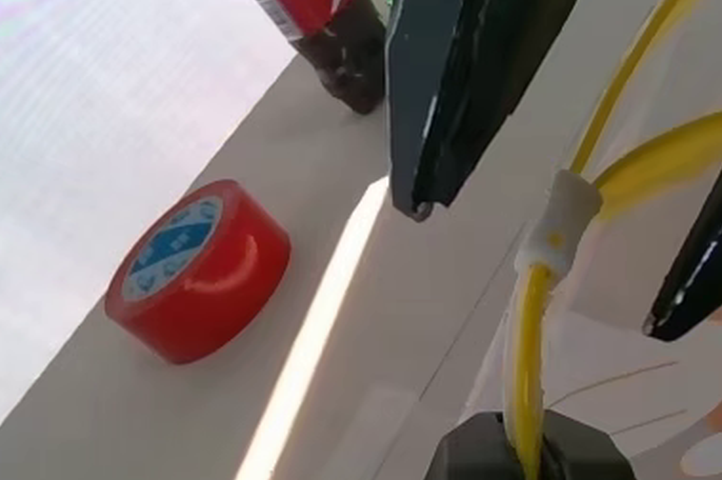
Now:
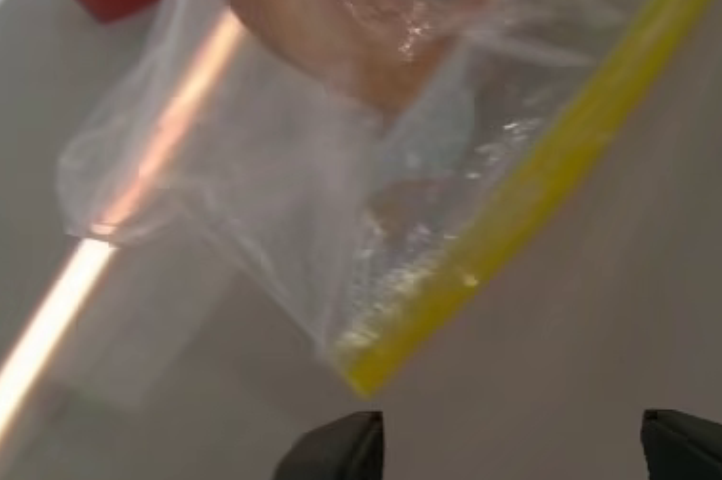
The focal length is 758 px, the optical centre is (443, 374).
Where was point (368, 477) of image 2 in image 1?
on the gripper
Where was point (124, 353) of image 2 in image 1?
out of view
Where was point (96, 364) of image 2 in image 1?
out of view
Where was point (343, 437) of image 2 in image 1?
on the gripper
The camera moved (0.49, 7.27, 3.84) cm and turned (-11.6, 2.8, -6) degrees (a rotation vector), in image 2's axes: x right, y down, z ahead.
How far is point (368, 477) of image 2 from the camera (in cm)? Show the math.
Match in image 1: it moves with the camera, so can't triangulate
Estimated depth ~ 8.6 cm
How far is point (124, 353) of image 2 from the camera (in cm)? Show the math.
Match in image 1: out of view, so can't triangulate
Estimated depth ~ 23.4 cm
